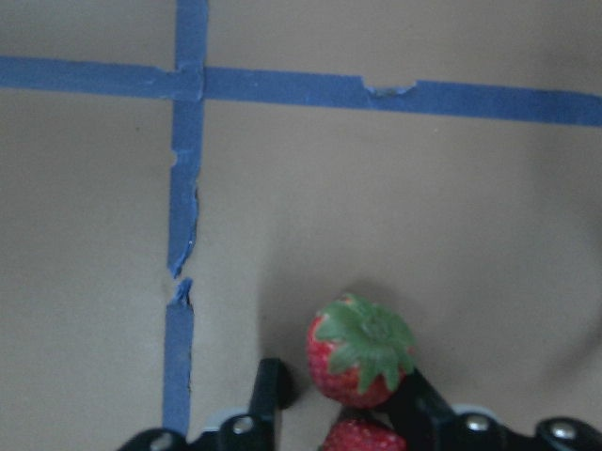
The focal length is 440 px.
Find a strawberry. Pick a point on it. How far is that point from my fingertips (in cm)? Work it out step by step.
Where the fingertips would meet: pixel (335, 384), depth ≈ 16.0 cm
Strawberry: pixel (360, 342), depth ≈ 12.0 cm
Forward = object depth − fingertip depth = 12.0 − 16.0 = -4.0 cm
Right of the fingertips ≈ 0.4 cm
Down from the fingertips ≈ -2.6 cm
Straight-line distance = √(forward² + right² + down²) = √((-4.0)² + 0.4² + (-2.6)²) = 4.8 cm
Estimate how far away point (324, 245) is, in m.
0.142
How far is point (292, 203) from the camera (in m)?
0.141
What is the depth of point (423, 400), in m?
0.125
